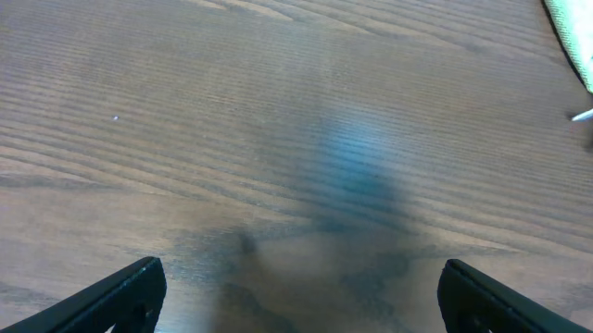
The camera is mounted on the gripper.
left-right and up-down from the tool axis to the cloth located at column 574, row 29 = Right 0.26 m / up 0.07 m
